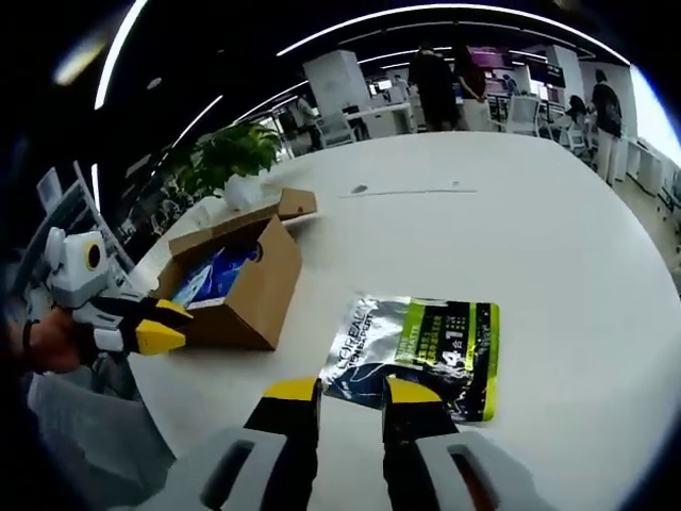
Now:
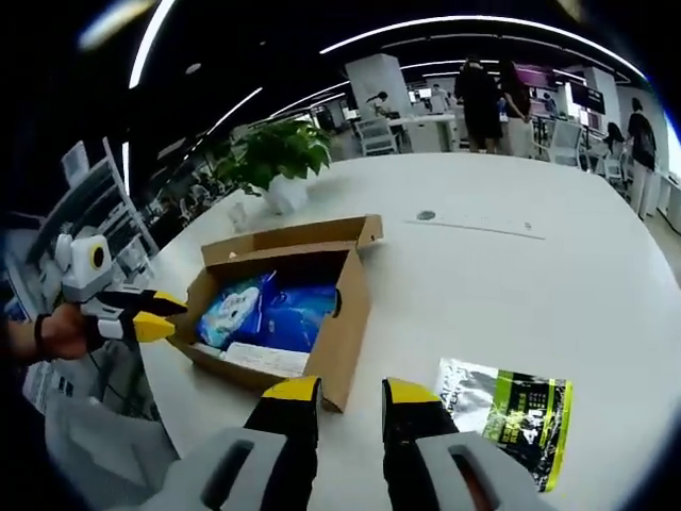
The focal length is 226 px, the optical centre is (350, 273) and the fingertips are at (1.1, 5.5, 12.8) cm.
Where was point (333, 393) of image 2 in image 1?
[258, 324]
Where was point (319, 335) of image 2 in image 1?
[239, 275]
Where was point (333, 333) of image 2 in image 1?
[256, 275]
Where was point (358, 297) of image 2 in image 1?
[283, 253]
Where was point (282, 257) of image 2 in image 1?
[227, 234]
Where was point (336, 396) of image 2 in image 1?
[261, 327]
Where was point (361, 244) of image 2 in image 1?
[284, 211]
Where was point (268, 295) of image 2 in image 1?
[218, 266]
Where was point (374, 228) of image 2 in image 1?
[302, 201]
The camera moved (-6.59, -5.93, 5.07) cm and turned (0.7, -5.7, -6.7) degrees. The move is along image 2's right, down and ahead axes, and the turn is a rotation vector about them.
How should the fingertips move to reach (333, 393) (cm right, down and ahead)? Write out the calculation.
Same point in image 1: (258, 324)
Lens distortion: too large to triangulate
Estimated depth ≈ 18.2 cm
Right of the camera ≈ -1.5 cm
Down from the camera ≈ 10.7 cm
Offset = (right, down, depth) - fingertips = (-1.5, 10.7, 18.2) - (1.1, 5.5, 12.8) = (-2.6, 5.2, 5.4) cm
Between the fingers? no
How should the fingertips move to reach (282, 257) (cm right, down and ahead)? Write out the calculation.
Same point in image 1: (227, 234)
Lens distortion: too large to triangulate
Estimated depth ≈ 28.5 cm
Right of the camera ≈ -8.9 cm
Down from the camera ≈ -2.2 cm
Offset = (right, down, depth) - fingertips = (-8.9, -2.2, 28.5) - (1.1, 5.5, 12.8) = (-10.0, -7.7, 15.7) cm
Between the fingers? no
